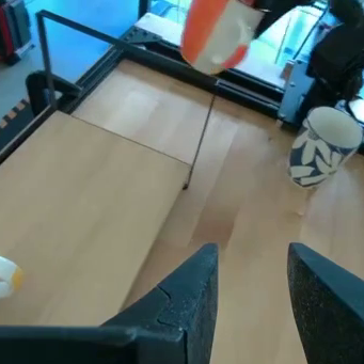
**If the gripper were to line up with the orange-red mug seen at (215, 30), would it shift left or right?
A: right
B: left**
B

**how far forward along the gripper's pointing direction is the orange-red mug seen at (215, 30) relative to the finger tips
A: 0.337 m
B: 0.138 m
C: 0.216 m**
A

